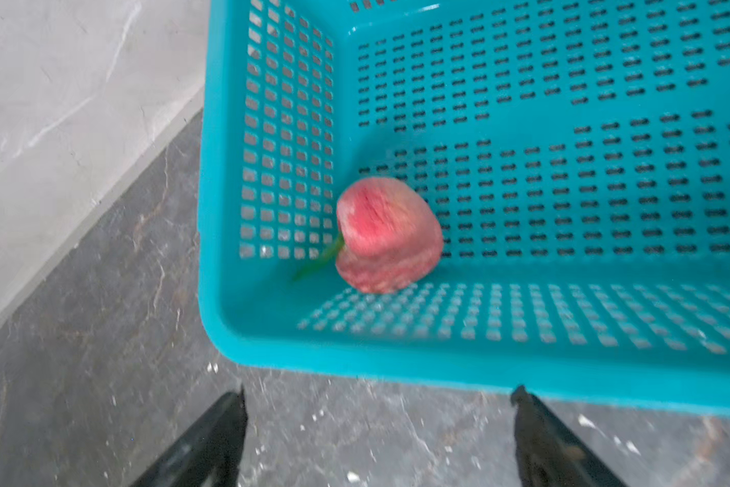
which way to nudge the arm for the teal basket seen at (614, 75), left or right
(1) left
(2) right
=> (2)
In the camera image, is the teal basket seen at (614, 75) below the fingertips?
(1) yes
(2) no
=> (2)
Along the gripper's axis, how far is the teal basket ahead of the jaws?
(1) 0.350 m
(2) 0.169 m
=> (2)
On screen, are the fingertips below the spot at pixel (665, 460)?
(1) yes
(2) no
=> (2)
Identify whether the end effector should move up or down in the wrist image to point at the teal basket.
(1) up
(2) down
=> (1)
